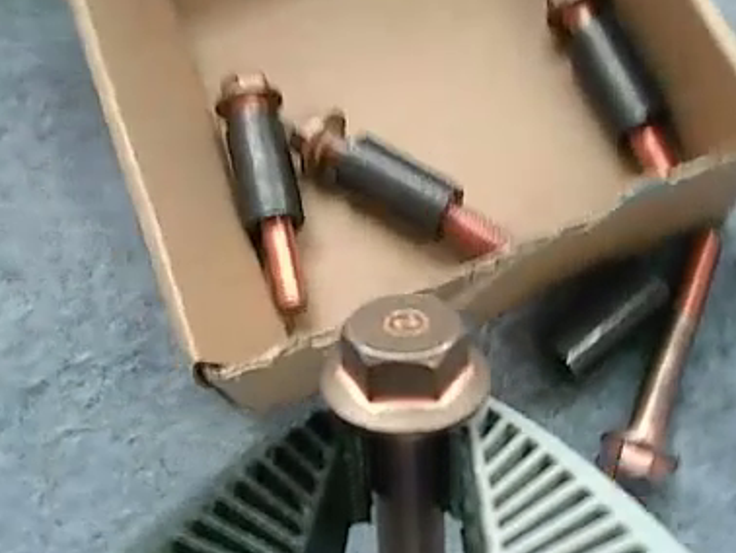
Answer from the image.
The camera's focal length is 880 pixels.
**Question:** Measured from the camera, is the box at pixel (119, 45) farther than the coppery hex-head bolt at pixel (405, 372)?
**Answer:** yes

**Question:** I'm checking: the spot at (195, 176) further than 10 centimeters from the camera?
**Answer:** yes

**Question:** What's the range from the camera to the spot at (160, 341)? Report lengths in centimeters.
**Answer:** 26.5 centimeters

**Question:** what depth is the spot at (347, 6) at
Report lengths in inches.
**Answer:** 11.7 inches

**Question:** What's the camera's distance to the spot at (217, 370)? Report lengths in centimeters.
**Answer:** 20.7 centimeters

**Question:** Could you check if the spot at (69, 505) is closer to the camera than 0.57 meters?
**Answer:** yes

